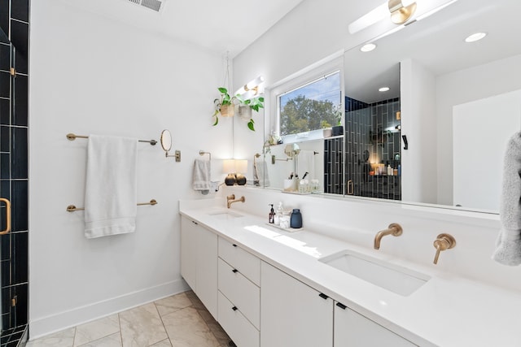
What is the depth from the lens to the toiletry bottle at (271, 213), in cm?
191.5
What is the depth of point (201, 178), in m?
2.533
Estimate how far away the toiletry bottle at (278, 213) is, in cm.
185.8
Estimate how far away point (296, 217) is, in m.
1.736
